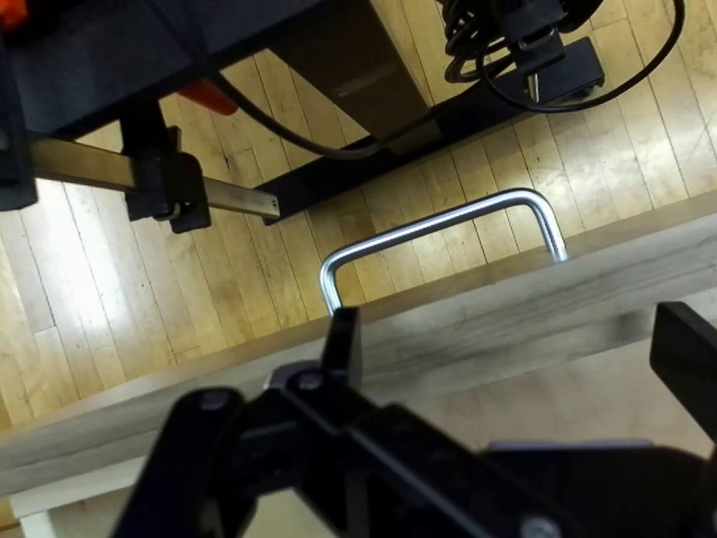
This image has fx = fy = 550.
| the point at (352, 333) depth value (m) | 0.14 |
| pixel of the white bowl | no white bowl in view |
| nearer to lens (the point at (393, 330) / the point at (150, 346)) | point at (393, 330) |
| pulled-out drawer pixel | (578, 406) |
